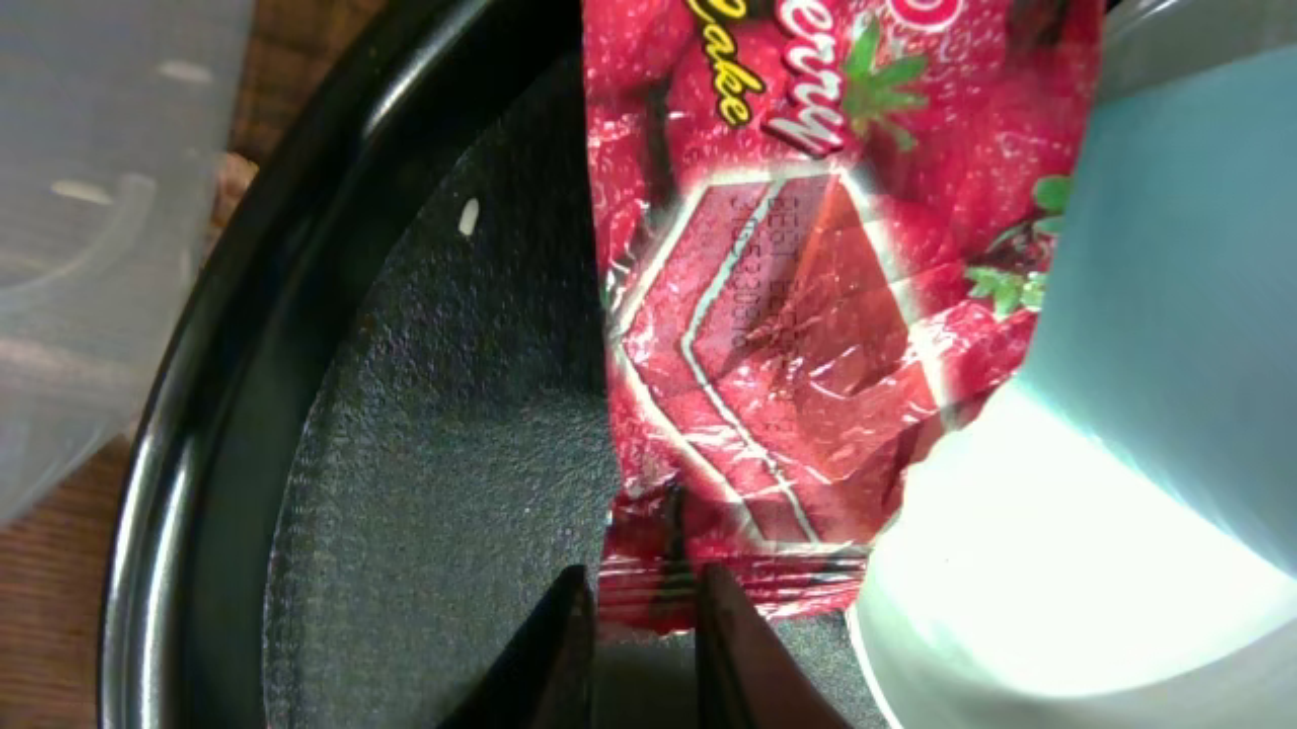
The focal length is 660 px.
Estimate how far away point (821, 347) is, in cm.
8.3
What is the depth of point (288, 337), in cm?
9.7
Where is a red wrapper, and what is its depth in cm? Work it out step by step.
Position in the image: (835, 138)
Edge pixels: (608, 315), (1034, 315)
Span in the image = 1034 - 608 = 426 px
True span ≈ 5.3 cm
Distance from the camera = focal length × true span / span in the image = 660 × 5.3 / 426 = 8.2 cm
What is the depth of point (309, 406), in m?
0.107
